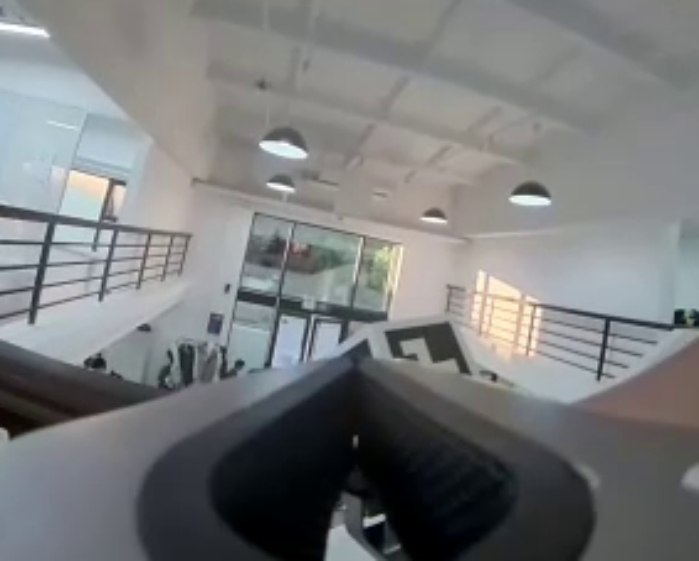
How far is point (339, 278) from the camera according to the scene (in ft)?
23.418

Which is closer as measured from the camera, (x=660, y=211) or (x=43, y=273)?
(x=43, y=273)

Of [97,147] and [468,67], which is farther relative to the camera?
[97,147]

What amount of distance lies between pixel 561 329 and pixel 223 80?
17.704ft

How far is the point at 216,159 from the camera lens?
6120 mm

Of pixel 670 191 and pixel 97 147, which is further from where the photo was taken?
pixel 97 147

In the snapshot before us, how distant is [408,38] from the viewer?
10.051 feet

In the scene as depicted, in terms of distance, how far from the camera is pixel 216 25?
3196 mm

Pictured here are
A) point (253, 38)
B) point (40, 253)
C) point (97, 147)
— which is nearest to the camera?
point (40, 253)

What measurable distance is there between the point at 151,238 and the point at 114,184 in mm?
2137

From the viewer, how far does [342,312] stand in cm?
720.6

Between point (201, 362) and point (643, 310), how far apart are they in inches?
258.79

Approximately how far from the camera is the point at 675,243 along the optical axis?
3194mm

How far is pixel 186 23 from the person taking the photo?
2.931 m

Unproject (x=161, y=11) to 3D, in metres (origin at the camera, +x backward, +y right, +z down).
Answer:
(-2.408, -1.639, -2.184)

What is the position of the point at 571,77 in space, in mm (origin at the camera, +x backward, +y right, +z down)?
(-3099, 2341, -2002)

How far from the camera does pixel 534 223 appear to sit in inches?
186.16

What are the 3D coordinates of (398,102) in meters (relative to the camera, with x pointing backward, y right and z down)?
(-4.255, 0.625, -2.211)

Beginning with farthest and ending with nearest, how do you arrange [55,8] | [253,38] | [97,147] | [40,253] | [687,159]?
[97,147] > [253,38] > [687,159] > [40,253] > [55,8]

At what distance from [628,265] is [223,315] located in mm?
6257

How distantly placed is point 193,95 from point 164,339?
4.332m

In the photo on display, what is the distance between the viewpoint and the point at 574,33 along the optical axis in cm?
221.2

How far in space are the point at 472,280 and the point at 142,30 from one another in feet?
20.047
